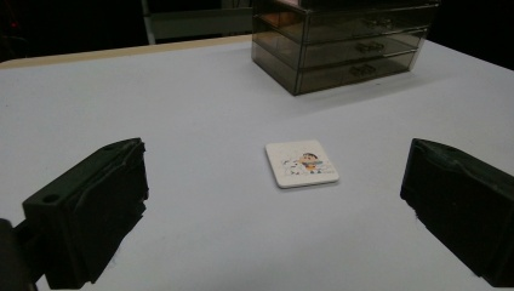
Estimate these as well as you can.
Which way should the wrist camera pan, left or right, to push the drawer box at column 343, row 41 out of the image soonest?
[1] left
[2] right
Answer:
1
If the drawer box at column 343, row 41 is the target, which direction of camera turn would correct the aim, left or right?
[1] left
[2] right
Answer:
2
